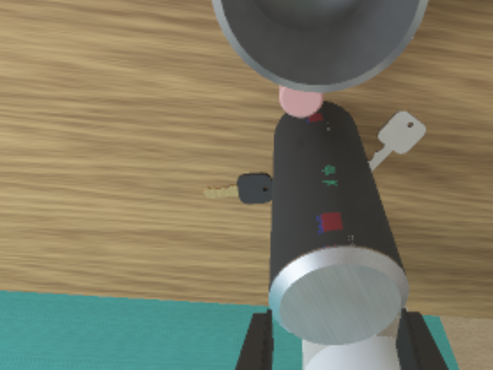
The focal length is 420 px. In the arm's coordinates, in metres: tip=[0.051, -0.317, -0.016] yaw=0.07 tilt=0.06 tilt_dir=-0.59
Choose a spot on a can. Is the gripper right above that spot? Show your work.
Can: pixel (329, 234)
Going straight down, the gripper lands at: (330, 285)
Gap right in the image ≈ 0.000 m
Gap up in the image ≈ 0.014 m
Image right, in the arm's axes = (cos(yaw), sin(yaw)) = (cos(0.07), sin(0.07)) = (0.998, 0.070)
Image up, in the arm's axes = (-sin(yaw), cos(yaw)) = (-0.070, 0.998)
Move = gap right * image right + gap up * image up = 0.000 * (0.998, 0.070) + 0.014 * (-0.070, 0.998) = (-0.001, 0.014) m
Target = tip + move = (0.051, -0.317) + (-0.001, 0.014) = (0.050, -0.303) m
Length of the move = sqrt((-0.001)^2 + 0.014^2) = 0.014 m
Lined up (within 0.02 m)? 0.014 < 0.02, so yes
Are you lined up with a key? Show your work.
Key: pixel (398, 137)
Going straight down, the gripper lands at: (330, 285)
Gap right in the image ≈ 0.057 m
Gap up in the image ≈ -0.013 m, ignoring height (the point only appears above the landing spot because of the viewpoint)
Image right, in the arm's axes = (cos(yaw), sin(yaw)) = (cos(0.07), sin(0.07)) = (0.998, 0.070)
Image up, in the arm's axes = (-sin(yaw), cos(yaw)) = (-0.070, 0.998)
Move = gap right * image right + gap up * image up = 0.057 * (0.998, 0.070) + (-0.013) * (-0.070, 0.998) = (0.058, -0.009) m
Target = tip + move = (0.051, -0.317) + (0.058, -0.009) = (0.109, -0.326) m
Length of the move = sqrt(0.058^2 + (-0.009)^2) = 0.059 m
Lined up (within 0.02 m)? 0.059 >= 0.02, so no
